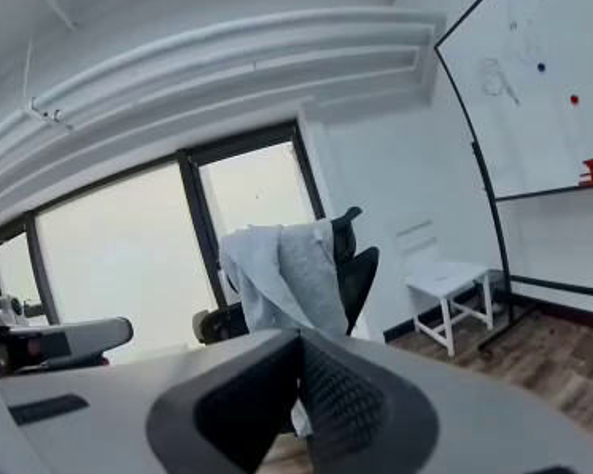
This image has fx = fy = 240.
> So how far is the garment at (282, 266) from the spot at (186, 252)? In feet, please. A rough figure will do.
Straight line: 5 feet.
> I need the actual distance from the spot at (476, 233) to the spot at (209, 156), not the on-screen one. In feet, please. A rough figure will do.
It's about 7 feet.
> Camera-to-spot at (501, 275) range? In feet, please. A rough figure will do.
4 feet or so.
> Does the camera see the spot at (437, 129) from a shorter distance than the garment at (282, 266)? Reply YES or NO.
NO.
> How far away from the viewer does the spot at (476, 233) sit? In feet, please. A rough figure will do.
Estimated at 5 feet.
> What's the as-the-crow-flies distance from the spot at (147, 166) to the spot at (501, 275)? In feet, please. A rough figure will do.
Best guess: 9 feet.
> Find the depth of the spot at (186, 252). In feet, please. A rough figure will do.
It's about 6 feet away.
